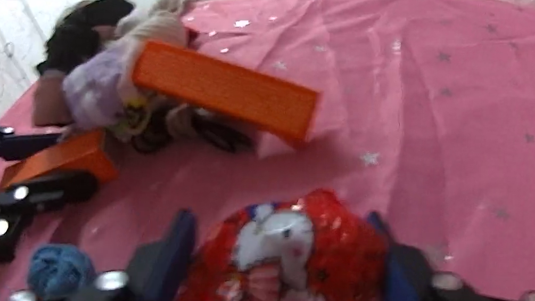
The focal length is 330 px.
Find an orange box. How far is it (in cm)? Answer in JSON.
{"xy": [280, 107], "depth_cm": 14.8}
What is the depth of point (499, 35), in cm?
20.1
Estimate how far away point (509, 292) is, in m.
0.091
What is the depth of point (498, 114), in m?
0.152
